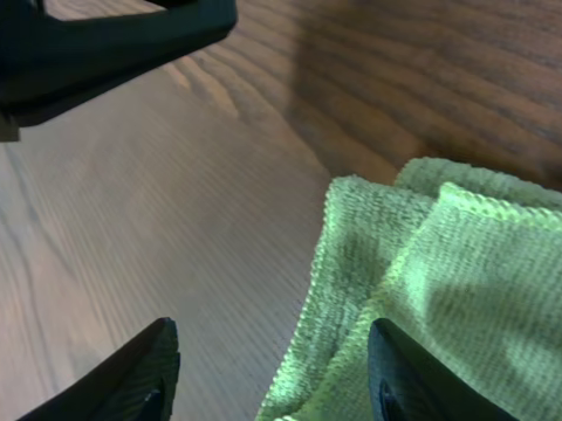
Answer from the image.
What distance separates the spot at column 511, row 27 from the camera? Reply in plain English. Somewhere near 14.9 cm.
Report the depth value at the spot at column 553, row 228. Reply in plain English. Approximately 9.0 cm.
Which of the spot at column 306, row 336 and the spot at column 488, row 319 is the camera farther from? Reply in plain English. The spot at column 306, row 336 is the farther one.
Between the spot at column 306, row 336 and the spot at column 511, row 27, what's the distance? Reply in plain English. Around 14.1 cm, point to point.
Tell me how far into the scene the spot at column 552, row 392 sits, measured from the camera. Reply in plain English. About 8.8 cm from the camera.
I'm trying to tell which is farther from the camera, the spot at column 219, row 294 or the spot at column 142, row 402. Reply in plain English. The spot at column 219, row 294 lies farther out.
What's the as-the-crow-flies distance from the spot at column 488, row 319 to the spot at column 553, row 228? Reply in plain English. Somewhere around 2.7 cm.
Calculate the distance from the spot at column 142, row 402 to the spot at column 552, row 392. Reply in plain English. I get 9.1 cm.
